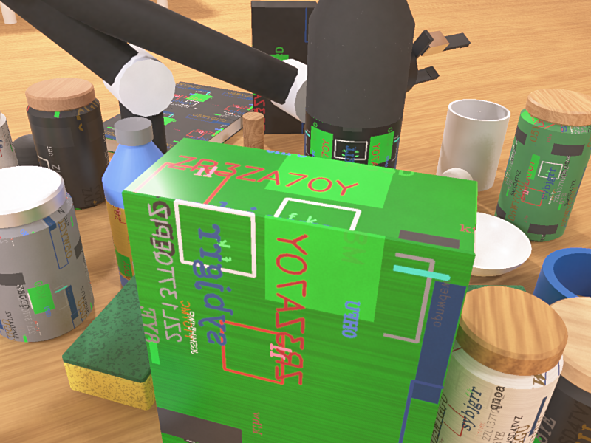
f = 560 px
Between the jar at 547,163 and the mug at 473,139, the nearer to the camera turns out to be the jar.
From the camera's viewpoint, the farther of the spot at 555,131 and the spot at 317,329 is the spot at 555,131.
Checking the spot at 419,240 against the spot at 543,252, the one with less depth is the spot at 419,240.
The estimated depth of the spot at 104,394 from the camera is 41 centimeters.
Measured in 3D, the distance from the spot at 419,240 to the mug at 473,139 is 48 centimeters.
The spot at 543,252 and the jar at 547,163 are 10 centimeters apart.
